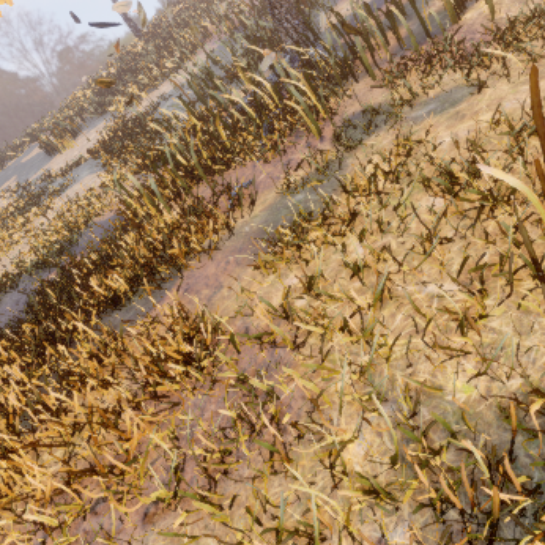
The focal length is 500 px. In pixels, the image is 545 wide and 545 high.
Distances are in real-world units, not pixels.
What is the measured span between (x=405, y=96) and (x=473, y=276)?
15.3ft

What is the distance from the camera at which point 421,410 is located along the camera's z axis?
297 cm

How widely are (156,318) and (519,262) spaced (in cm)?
449

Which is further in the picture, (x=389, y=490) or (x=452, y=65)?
(x=452, y=65)

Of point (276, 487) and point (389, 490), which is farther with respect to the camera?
point (276, 487)

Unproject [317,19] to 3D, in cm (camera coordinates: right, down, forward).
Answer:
(146, -760, 1537)

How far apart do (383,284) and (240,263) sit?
2692mm

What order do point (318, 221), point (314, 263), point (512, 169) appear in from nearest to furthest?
point (512, 169), point (314, 263), point (318, 221)

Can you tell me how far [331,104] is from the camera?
30.5ft

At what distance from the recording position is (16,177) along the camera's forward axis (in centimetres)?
3078

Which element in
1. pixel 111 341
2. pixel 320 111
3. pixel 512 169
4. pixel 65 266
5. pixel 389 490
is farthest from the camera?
pixel 65 266

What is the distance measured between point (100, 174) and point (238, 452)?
558 inches

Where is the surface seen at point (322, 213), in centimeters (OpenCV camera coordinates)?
(64, -71, 610)

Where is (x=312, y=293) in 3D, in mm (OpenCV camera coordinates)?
(431, 217, 5023)

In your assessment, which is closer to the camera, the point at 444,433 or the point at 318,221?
the point at 444,433

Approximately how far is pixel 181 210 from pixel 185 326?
396cm

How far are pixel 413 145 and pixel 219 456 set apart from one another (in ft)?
14.4

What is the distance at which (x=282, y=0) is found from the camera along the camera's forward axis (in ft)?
36.2

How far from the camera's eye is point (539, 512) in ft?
7.20

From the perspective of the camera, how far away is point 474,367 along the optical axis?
125 inches

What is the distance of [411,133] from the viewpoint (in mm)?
5969

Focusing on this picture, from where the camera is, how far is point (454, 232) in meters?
4.44

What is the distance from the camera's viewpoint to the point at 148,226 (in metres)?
8.50
